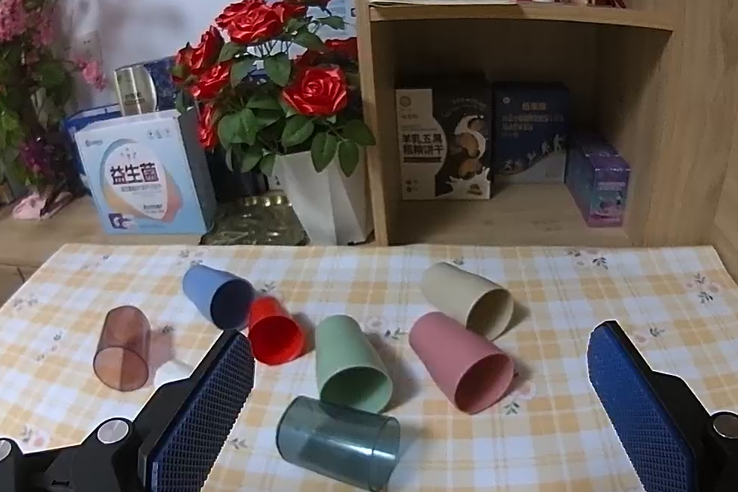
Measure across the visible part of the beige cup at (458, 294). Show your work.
Real size ≈ 11.8 cm
Opposite edges: (423, 277), (512, 321)
Size in pixels = √((512 - 423)² + (321 - 277)²) = 99 px
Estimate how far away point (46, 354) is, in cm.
47.2
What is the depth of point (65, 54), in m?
0.932
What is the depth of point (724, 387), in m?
0.405
